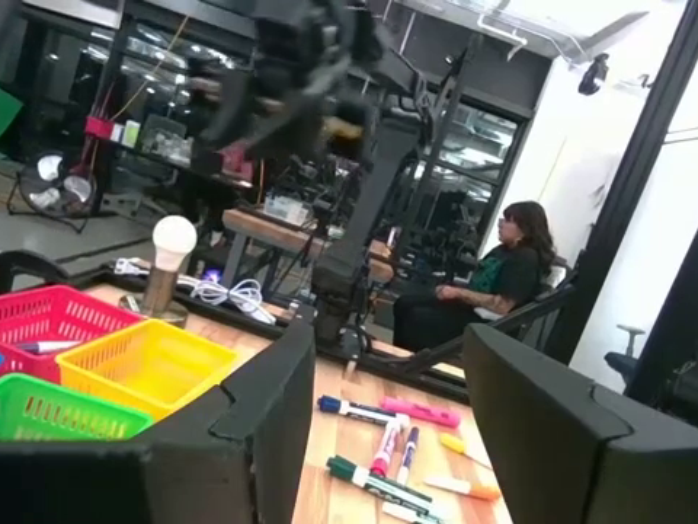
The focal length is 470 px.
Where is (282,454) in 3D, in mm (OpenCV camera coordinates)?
(-10, 31, 74)

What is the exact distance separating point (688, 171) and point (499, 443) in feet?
14.01

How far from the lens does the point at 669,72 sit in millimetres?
677

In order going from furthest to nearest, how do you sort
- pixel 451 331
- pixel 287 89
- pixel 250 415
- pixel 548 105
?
1. pixel 548 105
2. pixel 451 331
3. pixel 287 89
4. pixel 250 415

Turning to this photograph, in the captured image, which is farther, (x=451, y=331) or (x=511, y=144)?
(x=511, y=144)

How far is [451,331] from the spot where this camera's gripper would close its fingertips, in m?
2.38

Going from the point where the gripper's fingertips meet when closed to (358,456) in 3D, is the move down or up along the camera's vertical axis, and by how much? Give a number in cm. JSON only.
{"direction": "down", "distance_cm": 18.9}

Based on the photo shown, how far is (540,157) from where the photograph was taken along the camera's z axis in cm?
403.5

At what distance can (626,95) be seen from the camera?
12.323ft

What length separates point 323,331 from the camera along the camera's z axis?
0.75 metres

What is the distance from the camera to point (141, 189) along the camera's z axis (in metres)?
4.25

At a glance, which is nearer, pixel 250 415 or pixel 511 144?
pixel 250 415

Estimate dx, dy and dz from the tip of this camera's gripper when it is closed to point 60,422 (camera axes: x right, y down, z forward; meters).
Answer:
(-0.226, 0.100, 0.240)

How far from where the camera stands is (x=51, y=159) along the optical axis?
12.043 ft

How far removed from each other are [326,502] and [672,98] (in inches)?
28.20

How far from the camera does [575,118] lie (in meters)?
3.95

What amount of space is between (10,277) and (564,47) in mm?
4502

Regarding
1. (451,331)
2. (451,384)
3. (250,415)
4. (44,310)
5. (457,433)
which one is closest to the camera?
(250,415)

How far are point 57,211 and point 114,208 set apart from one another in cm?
62.0

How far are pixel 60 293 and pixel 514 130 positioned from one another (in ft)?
14.16

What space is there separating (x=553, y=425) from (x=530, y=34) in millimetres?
4682

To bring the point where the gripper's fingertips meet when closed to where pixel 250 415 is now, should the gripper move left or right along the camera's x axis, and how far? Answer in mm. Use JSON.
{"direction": "left", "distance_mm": 24}

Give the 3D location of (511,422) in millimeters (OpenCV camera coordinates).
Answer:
(29, 28, 83)

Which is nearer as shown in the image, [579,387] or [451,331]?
[579,387]

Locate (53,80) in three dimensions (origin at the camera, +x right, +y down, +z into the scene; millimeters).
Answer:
(-2544, -1557, 4040)

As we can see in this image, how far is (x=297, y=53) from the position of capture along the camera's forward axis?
1.337 feet

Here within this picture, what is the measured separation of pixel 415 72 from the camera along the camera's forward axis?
700 mm
